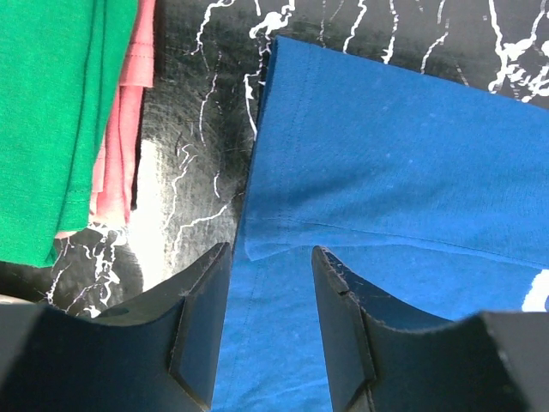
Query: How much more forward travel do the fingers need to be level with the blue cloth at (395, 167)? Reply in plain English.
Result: 8.8 cm or so.
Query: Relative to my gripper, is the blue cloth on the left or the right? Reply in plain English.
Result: Right.
